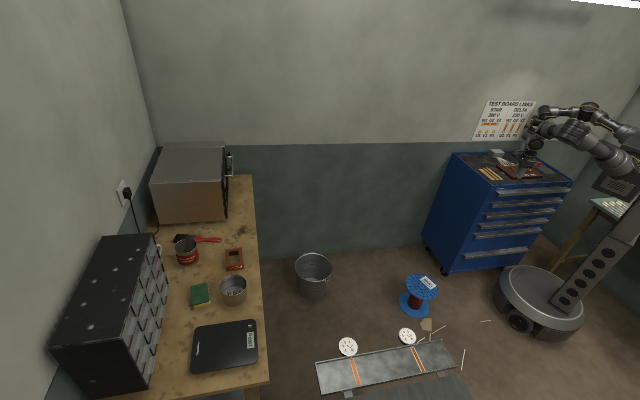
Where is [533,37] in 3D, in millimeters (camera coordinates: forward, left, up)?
(1904, -1335, 1016)

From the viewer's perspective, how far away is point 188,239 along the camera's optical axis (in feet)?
4.480

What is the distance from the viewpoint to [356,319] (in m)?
2.165

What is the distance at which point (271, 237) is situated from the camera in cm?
240.3

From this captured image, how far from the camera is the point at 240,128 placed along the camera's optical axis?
1.833 m

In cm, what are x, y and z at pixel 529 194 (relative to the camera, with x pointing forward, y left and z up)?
(201.3, -138.5, 3.6)

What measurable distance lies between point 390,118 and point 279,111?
0.736m

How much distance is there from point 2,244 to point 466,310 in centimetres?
255.3

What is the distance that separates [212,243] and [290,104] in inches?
36.15

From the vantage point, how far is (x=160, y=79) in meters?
1.585

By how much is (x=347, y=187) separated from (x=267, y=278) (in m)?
0.946

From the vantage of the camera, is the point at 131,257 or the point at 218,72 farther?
the point at 218,72

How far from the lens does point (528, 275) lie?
2.315m

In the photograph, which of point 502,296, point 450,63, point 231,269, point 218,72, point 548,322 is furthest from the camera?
point 502,296

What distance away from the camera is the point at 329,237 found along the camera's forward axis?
2.547 m

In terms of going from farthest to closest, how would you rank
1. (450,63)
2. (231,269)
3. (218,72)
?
1. (450,63)
2. (218,72)
3. (231,269)

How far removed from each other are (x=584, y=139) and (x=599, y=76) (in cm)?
133.4

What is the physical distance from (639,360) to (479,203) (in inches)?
61.96

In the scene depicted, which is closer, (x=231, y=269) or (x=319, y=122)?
(x=231, y=269)

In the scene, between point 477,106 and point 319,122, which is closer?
point 319,122

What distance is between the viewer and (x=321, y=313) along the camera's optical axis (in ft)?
7.147

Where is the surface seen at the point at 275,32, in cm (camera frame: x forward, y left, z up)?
(157.5, 23.0, 86.6)

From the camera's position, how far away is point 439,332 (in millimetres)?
2141
